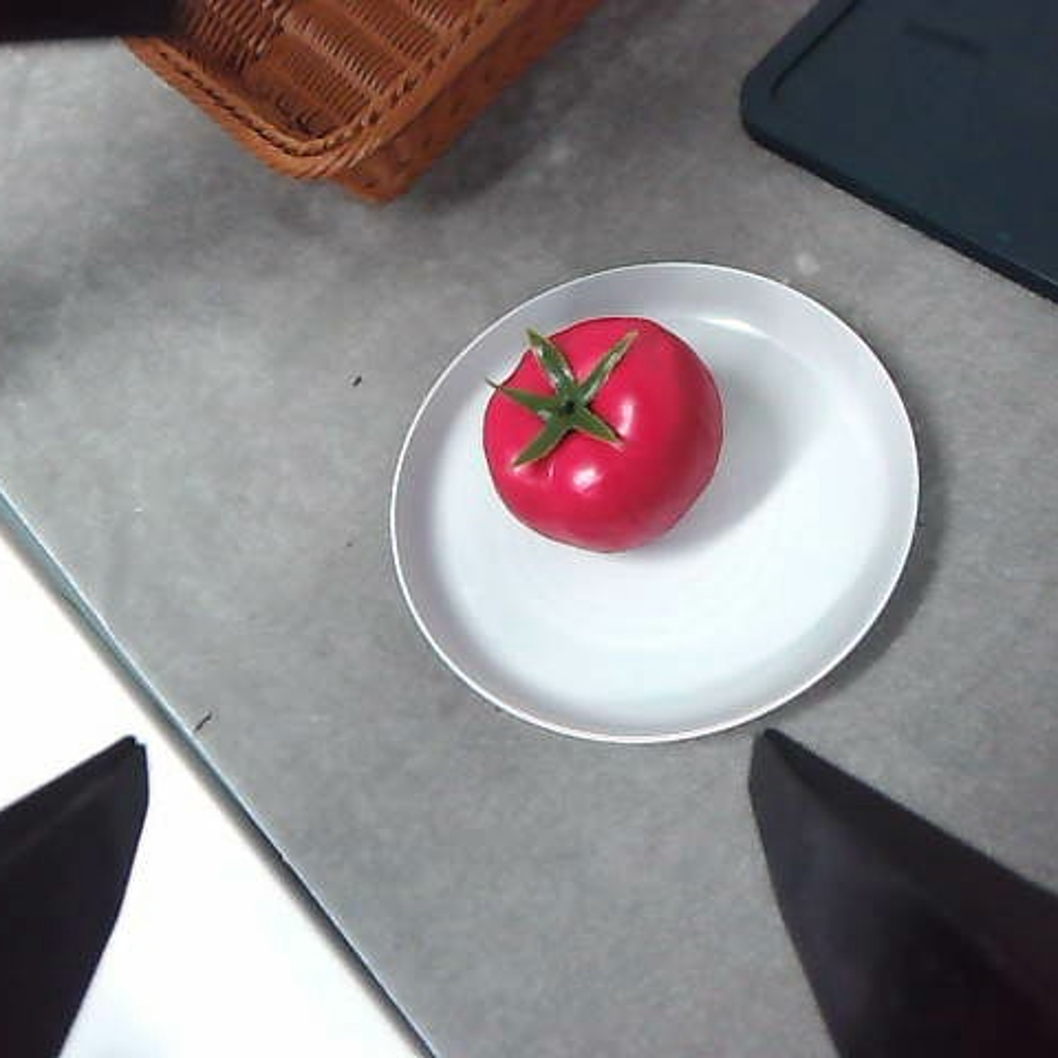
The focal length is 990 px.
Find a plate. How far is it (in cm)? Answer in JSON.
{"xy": [679, 638], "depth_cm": 34.5}
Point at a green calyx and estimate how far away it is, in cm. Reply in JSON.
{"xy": [567, 413], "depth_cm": 31.8}
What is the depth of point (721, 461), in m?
0.364
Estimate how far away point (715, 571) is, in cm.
34.9
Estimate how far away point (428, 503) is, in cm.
39.1
